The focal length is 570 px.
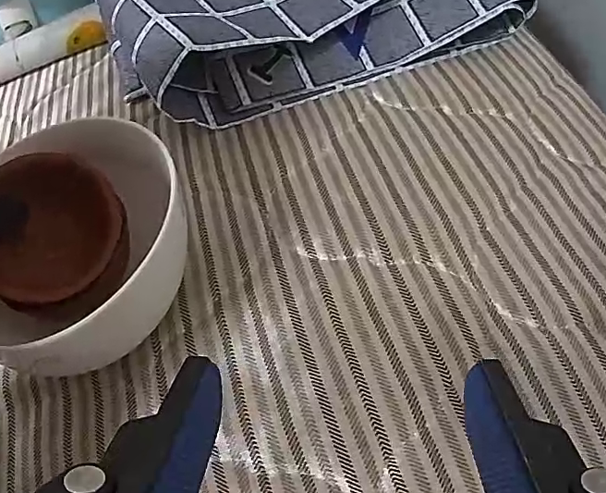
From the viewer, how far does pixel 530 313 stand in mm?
229

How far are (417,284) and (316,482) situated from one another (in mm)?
97

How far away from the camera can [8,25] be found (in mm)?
397

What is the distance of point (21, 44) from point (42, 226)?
234mm

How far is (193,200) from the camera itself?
0.971 ft

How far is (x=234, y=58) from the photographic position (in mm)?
331

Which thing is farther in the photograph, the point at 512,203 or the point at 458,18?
the point at 458,18

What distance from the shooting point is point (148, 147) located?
0.241 metres

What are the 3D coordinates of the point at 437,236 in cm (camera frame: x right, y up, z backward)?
(6.2, 0.5, -26.0)

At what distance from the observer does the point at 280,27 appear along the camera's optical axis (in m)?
0.327

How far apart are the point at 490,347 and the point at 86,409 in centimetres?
17.6

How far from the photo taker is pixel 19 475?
0.705ft

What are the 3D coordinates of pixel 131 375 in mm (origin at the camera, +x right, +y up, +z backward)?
(-76, -57, -239)

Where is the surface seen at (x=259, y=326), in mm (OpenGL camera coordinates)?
(-19, -34, -246)

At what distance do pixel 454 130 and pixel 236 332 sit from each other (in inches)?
6.29

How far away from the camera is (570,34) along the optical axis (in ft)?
1.551

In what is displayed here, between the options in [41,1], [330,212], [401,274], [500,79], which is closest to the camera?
[401,274]

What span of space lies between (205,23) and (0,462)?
252 millimetres

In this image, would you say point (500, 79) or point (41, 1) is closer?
point (500, 79)

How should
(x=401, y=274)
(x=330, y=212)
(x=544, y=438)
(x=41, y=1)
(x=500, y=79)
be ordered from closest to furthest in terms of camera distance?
(x=544, y=438)
(x=401, y=274)
(x=330, y=212)
(x=500, y=79)
(x=41, y=1)

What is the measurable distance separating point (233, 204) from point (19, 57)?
24.3cm

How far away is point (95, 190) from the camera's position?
0.239 metres

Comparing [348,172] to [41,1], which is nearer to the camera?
[348,172]
